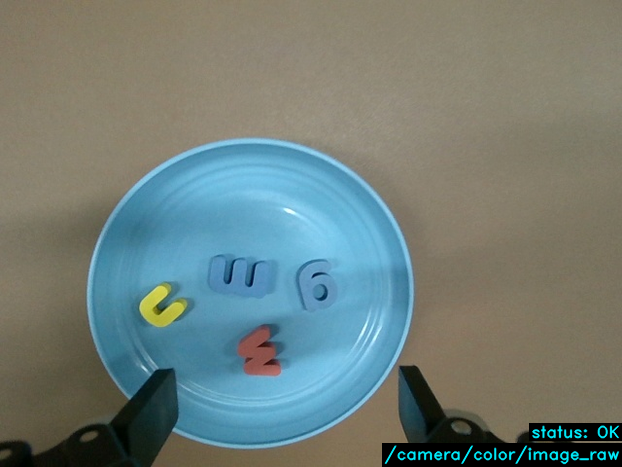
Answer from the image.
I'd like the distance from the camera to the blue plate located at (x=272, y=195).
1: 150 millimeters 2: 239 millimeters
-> 2
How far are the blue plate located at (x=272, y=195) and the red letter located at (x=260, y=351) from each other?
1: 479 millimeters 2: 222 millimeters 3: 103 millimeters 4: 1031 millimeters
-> 3
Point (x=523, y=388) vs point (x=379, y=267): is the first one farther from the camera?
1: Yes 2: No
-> 1
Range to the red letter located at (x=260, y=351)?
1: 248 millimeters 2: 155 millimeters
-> 1
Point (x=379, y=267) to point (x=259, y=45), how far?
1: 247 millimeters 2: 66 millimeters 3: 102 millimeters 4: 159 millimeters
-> 4
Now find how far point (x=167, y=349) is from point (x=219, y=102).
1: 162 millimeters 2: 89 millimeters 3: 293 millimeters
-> 1
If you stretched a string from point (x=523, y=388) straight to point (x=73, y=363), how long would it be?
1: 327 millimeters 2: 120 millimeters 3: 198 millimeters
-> 1
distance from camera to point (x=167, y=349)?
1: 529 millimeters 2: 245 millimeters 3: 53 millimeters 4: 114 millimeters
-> 2
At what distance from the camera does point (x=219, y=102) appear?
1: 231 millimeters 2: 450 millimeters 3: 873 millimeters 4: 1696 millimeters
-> 1
